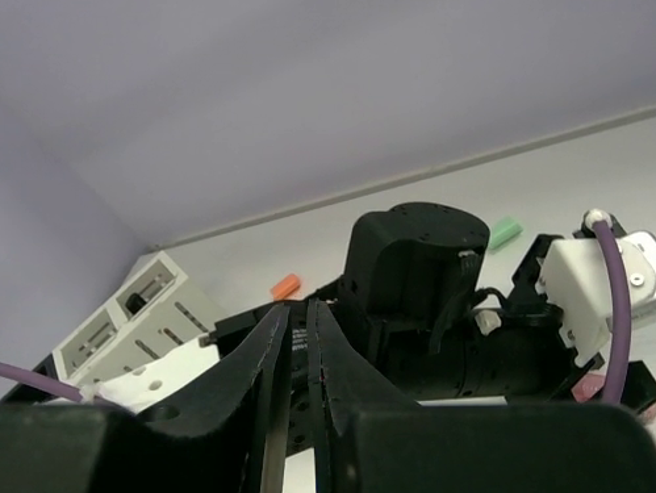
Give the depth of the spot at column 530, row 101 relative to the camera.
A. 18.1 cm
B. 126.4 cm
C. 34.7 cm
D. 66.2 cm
D. 66.2 cm
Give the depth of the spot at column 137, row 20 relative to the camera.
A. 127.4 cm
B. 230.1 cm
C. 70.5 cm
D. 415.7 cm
C. 70.5 cm
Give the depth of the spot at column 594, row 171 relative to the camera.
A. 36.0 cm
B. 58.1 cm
B. 58.1 cm
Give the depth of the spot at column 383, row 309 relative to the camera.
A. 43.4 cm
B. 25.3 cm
B. 25.3 cm
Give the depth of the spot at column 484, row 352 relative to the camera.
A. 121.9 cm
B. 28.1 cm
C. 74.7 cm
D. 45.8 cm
B. 28.1 cm
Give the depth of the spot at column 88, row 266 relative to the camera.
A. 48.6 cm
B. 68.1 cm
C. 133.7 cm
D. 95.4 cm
D. 95.4 cm
